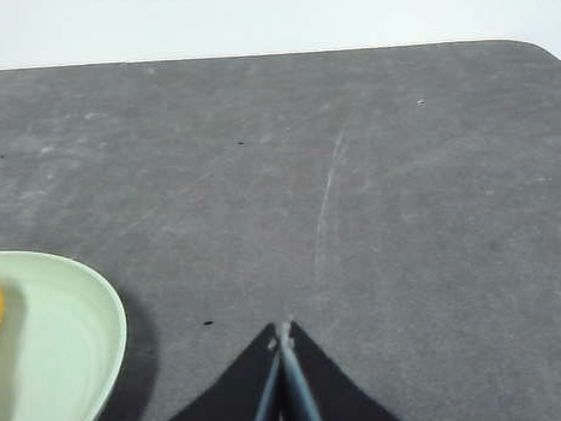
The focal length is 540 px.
> Distance of the point at (195, 374) relative to the point at (28, 304) (metres)? Tell me briefly.
~0.118 m
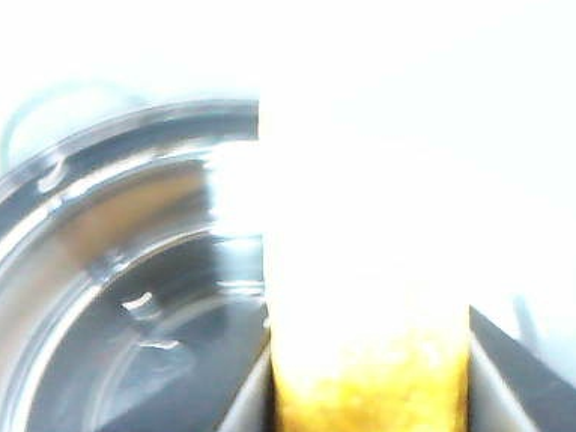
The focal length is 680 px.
> Distance of the point at (351, 261) relative to the point at (306, 319) (metres)? Tell me briefly.
~0.011 m
